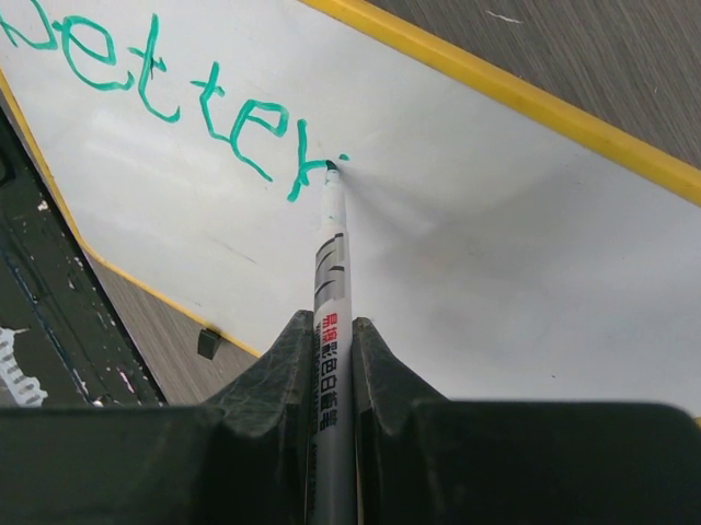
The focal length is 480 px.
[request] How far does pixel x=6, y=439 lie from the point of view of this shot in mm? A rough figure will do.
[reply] 32 millimetres
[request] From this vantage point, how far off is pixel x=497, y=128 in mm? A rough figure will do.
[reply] 131 millimetres
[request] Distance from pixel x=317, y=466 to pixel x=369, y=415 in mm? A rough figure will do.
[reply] 26 millimetres
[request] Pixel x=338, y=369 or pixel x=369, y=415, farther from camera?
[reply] pixel x=338, y=369
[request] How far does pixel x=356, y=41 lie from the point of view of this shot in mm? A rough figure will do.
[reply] 131 millimetres
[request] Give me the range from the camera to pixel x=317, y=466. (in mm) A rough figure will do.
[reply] 92 millimetres
